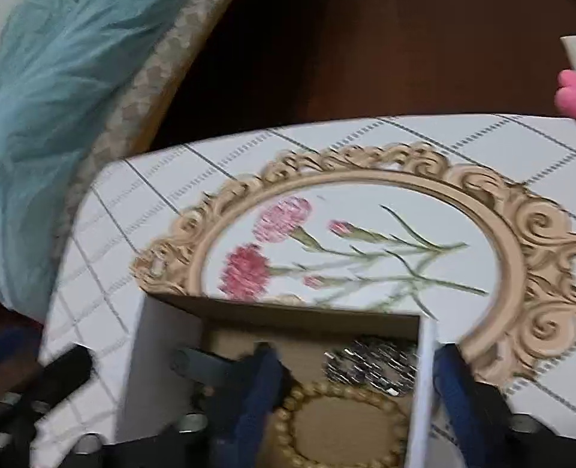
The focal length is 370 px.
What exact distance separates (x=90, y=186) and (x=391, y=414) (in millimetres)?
489

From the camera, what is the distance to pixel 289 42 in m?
1.21

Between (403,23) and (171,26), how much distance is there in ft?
2.61

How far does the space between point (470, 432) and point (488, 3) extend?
1.38 metres

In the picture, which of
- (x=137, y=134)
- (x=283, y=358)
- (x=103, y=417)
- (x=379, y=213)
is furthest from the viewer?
(x=137, y=134)

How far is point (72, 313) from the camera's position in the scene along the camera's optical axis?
0.36 m

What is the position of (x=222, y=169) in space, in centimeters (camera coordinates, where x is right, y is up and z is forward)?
(-6.4, 6.2, 34.9)

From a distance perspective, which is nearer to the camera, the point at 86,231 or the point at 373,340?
the point at 373,340

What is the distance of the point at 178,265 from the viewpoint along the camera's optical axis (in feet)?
1.05

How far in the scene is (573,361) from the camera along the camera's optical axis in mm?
163

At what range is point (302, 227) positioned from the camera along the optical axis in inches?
11.14

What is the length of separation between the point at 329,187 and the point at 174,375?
184 mm

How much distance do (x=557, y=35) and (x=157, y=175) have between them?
3.882 feet

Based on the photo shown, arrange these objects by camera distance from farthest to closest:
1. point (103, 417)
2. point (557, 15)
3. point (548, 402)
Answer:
point (557, 15), point (103, 417), point (548, 402)

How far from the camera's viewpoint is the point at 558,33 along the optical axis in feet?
2.62

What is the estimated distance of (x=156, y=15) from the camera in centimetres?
55.5

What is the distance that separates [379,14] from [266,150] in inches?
43.12

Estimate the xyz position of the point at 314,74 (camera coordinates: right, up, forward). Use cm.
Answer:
(6.7, 49.3, 106.6)

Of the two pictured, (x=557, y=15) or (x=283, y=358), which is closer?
(x=283, y=358)

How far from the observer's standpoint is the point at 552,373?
16.7 cm

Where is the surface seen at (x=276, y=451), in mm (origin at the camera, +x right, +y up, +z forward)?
(-13, -143, 215)

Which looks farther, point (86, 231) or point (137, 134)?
point (137, 134)

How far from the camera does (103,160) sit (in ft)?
1.64
